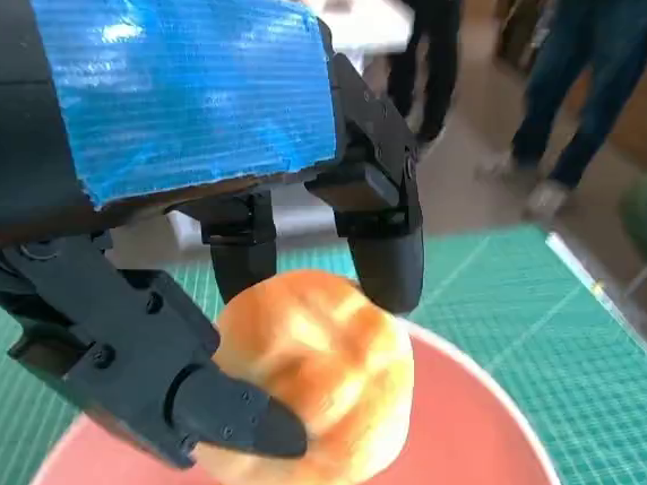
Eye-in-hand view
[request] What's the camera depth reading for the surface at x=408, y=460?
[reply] 0.22 m.
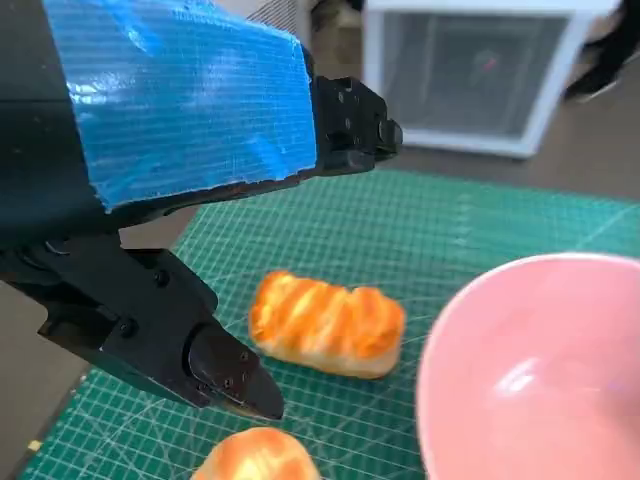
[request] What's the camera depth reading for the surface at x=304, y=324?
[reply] 0.27 m.
